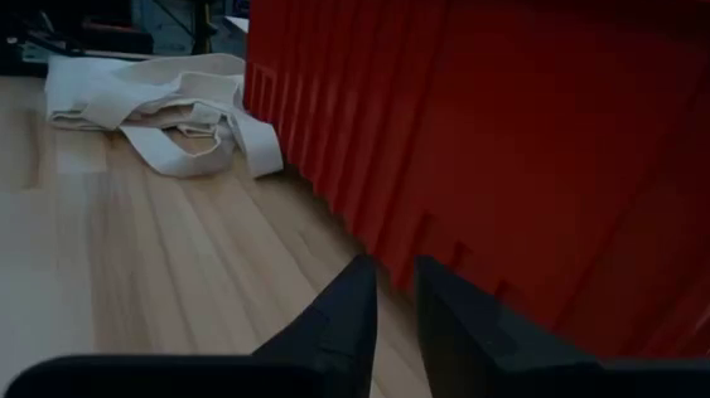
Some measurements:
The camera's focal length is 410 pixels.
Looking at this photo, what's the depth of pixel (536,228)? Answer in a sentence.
The camera sees pixel (536,228) at a depth of 18.4 centimetres.
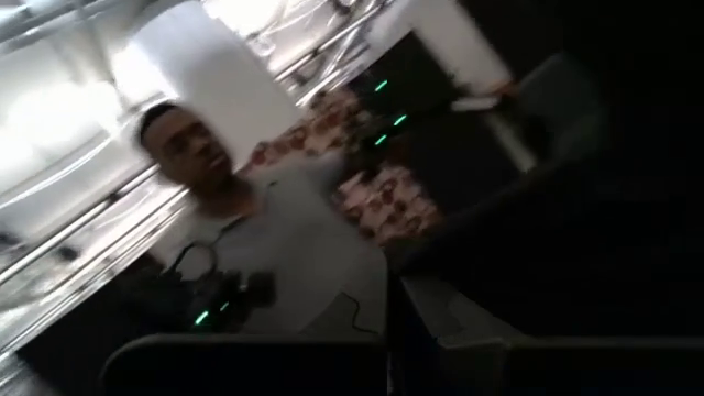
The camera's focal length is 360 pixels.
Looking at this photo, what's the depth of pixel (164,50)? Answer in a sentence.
The camera sees pixel (164,50) at a depth of 259.8 centimetres.
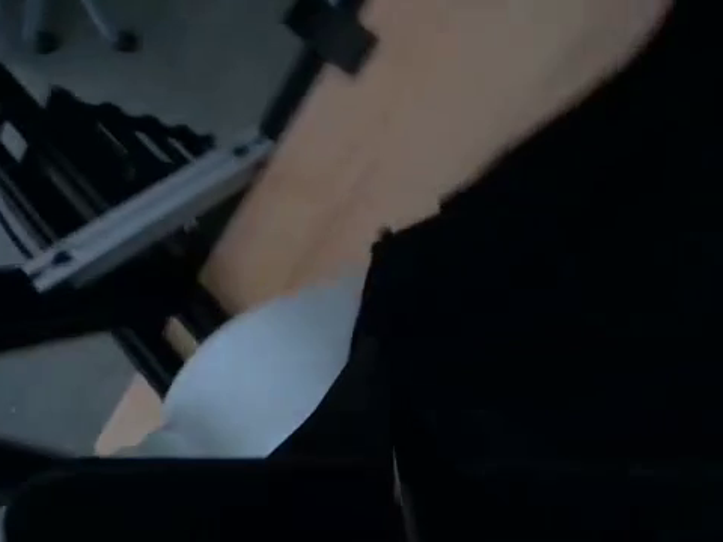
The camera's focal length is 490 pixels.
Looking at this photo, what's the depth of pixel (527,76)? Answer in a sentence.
The camera sees pixel (527,76) at a depth of 23.7 centimetres.
